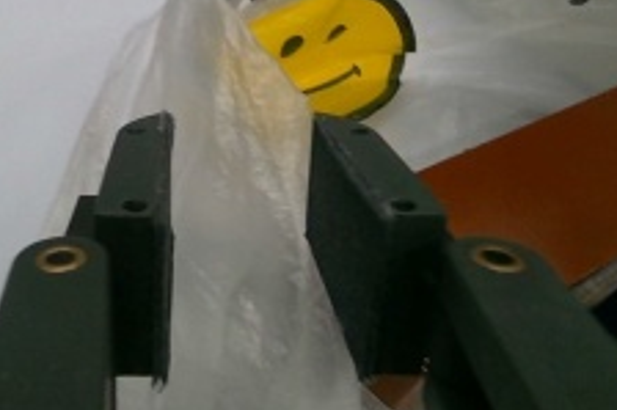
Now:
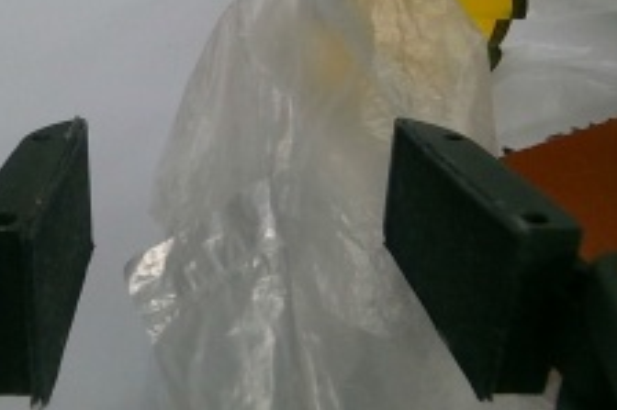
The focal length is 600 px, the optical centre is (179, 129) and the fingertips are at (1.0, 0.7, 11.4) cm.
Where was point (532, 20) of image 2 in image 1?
[425, 52]
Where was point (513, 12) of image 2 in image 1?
[404, 46]
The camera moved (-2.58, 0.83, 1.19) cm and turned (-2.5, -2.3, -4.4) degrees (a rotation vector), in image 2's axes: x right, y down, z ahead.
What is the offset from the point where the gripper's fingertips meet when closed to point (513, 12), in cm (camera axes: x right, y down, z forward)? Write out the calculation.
Same point in image 1: (404, 46)
Lens distortion: small
Corrected for the turn = (404, 46) rotated by (2.5, 2.3, 4.4) degrees = (440, 36)
Disparity in x = 440 − 513 = -73 px
Pixels from centre = 440 − 179 = 261 px
Depth = (focal length × move right − pixels from centre × move ahead) ÷ disparity = (600 × (-2.58) − 261 × 1.19) ÷ (-73) = (-1548 − 310.59) ÷ (-73) = -1858.59 ÷ (-73) = 25.5 cm
Right of the camera = (x − centre x) × depth ÷ focal length = (513 − 179) × 25.5 ÷ 600 = 14.2 cm
Down from the camera = (y − centre y) × depth ÷ focal length = (12 − 129) × 25.5 ÷ 600 = -5.0 cm
From the fingertips = (right, down, depth) − fingertips = (14.2, -5.0, 25.5) − (1.0, 0.7, 11.4) = (13.2, -5.7, 14.1) cm
Between the fingers? no
